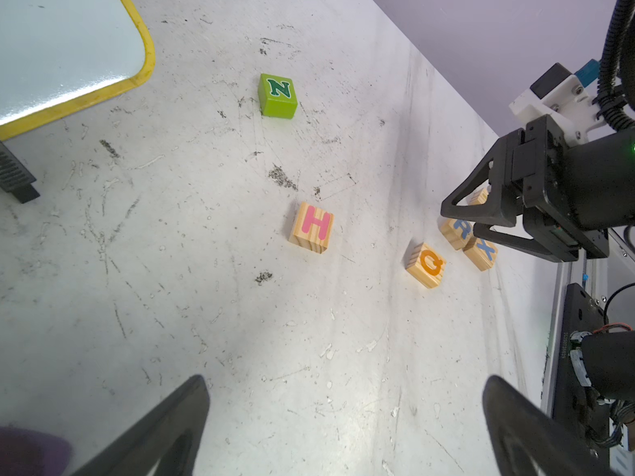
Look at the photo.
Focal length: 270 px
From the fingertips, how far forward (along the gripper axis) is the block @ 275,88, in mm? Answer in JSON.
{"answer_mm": 212}

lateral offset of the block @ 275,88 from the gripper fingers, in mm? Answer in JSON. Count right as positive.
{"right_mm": -66}

